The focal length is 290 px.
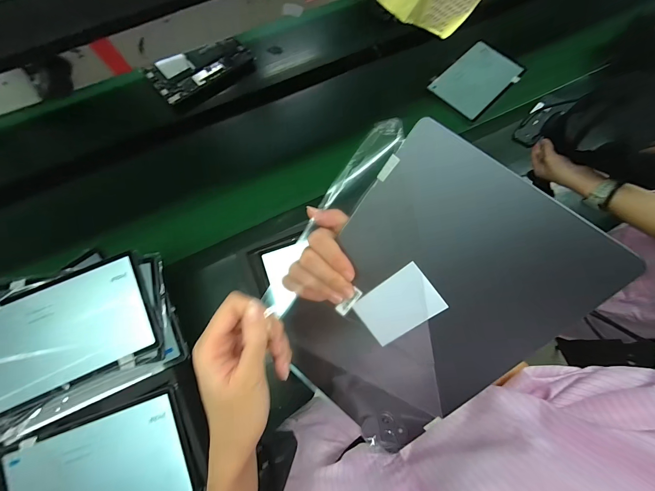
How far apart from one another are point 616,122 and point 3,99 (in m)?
0.77

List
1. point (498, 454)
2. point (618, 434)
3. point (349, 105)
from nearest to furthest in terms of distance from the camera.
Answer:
point (618, 434)
point (498, 454)
point (349, 105)

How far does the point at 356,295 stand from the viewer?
25.2 cm

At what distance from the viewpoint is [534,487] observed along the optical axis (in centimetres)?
17.4

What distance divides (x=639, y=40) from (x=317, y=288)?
1.21 metres

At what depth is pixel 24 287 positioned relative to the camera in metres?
0.47

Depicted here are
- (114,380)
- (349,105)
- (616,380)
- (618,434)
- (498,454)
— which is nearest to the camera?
(618,434)

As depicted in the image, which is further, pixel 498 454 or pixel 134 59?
pixel 134 59

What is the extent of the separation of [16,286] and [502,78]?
3.879ft

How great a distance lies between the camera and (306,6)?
0.897ft

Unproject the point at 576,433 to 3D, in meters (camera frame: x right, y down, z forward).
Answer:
(0.156, 0.118, 0.182)

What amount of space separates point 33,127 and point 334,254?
1.10 metres

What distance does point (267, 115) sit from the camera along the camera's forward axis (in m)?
0.98

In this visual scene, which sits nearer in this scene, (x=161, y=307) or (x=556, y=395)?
(x=556, y=395)

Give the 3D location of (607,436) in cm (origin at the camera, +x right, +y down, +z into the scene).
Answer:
(16.6, 11.4, 17.3)

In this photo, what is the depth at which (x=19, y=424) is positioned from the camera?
0.44 meters

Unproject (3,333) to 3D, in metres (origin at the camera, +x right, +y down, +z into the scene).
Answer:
(-0.487, 0.132, 0.437)

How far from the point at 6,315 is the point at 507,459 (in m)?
0.66

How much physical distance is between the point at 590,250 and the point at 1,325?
28.17 inches

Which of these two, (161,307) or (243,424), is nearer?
(243,424)

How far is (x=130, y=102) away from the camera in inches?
32.45

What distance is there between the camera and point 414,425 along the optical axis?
26.3 cm

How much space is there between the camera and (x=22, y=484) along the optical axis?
43.0 centimetres
